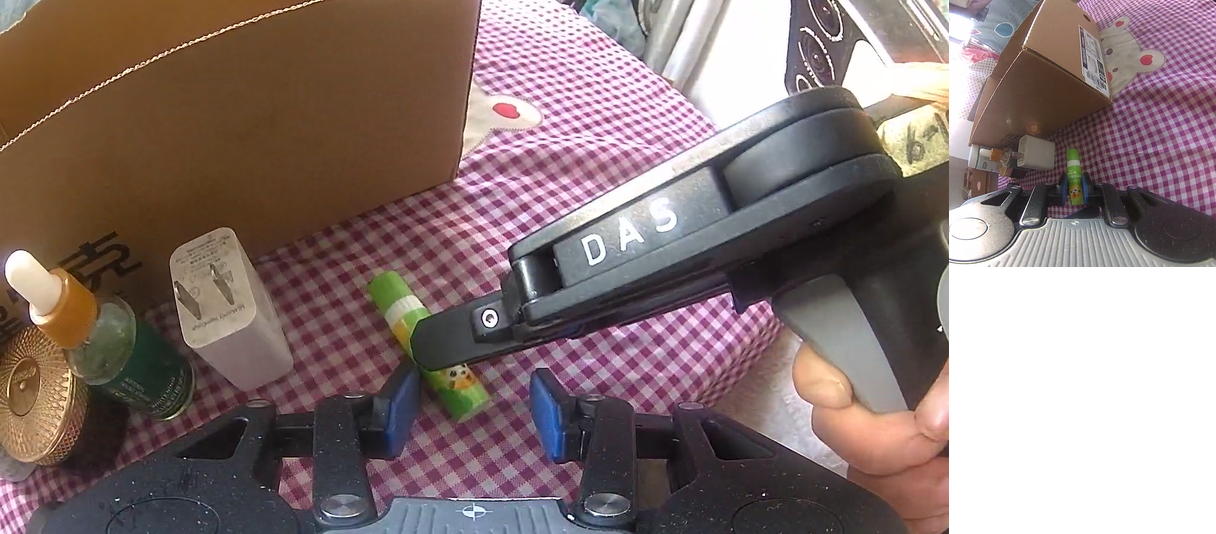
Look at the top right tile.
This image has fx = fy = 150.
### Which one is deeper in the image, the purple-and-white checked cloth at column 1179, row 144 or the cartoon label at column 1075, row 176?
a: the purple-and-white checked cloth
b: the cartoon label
b

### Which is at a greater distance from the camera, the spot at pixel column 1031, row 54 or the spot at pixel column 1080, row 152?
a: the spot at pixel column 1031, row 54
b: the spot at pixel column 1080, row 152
b

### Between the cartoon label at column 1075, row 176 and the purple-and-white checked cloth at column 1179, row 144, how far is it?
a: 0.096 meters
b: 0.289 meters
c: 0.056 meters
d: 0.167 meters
a

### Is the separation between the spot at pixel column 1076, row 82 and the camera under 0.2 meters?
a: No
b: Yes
b

